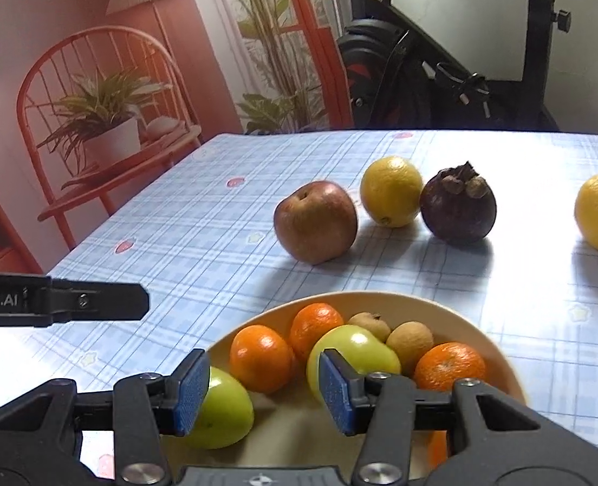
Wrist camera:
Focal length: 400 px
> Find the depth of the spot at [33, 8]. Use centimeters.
63.2 cm
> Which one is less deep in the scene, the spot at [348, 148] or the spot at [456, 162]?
the spot at [456, 162]
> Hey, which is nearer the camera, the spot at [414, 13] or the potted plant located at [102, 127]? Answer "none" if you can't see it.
the potted plant located at [102, 127]
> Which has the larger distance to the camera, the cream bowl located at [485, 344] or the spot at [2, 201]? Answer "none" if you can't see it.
the spot at [2, 201]
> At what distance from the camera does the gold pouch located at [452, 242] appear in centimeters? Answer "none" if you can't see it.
none
